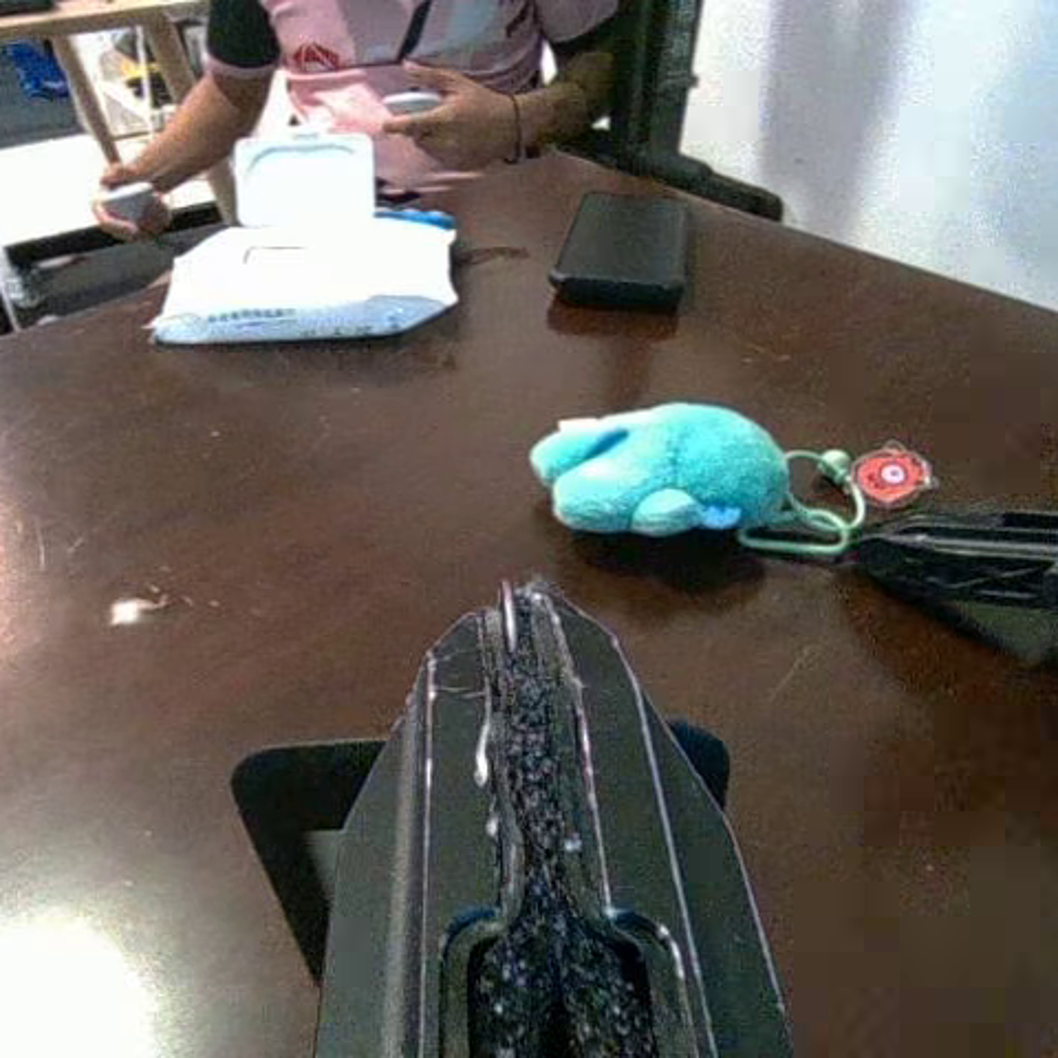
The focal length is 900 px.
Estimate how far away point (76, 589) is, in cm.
34.5
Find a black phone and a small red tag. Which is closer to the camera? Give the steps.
Black phone: pixel (622, 252), depth ≈ 53.2 cm
Small red tag: pixel (893, 474), depth ≈ 37.9 cm
Depths: 37.9 < 53.2
Closer to the camera: small red tag
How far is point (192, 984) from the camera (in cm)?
22.8
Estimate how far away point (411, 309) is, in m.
0.478
